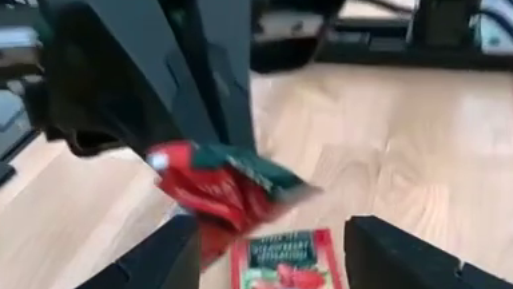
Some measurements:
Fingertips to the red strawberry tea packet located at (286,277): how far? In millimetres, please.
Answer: 158 mm
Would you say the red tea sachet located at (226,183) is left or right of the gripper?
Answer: Left
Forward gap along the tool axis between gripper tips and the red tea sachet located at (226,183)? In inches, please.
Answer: 0.3 in
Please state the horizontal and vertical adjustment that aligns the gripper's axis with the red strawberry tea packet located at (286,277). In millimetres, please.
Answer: 22 mm right and 104 mm down
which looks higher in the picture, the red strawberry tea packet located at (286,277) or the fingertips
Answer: The fingertips
